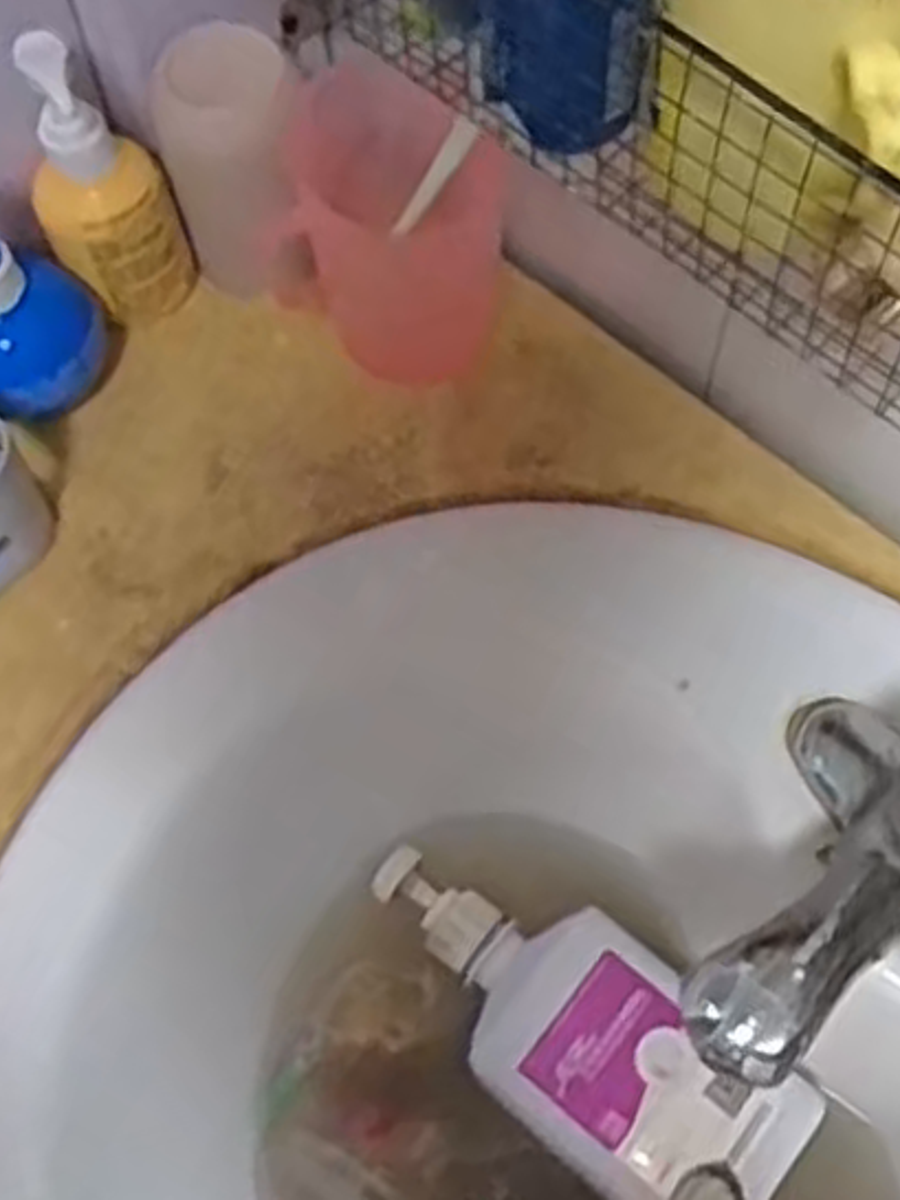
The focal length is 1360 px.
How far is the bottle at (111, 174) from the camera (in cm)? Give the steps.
Endpoints: (19, 36), (161, 318)
Real size ≈ 12.9 cm
Apparent size = √((161 - 19)² + (318 - 36)²) = 316 px
Depth = focal length · real size / apparent size = 1360 · 12.9 / 316 = 55.5 cm
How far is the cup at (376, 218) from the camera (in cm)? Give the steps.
Endpoints: (391, 68), (391, 383)
Real size ≈ 13.3 cm
Apparent size = 383 - 68 = 315 px
Depth = focal length · real size / apparent size = 1360 · 13.3 / 315 = 57.4 cm
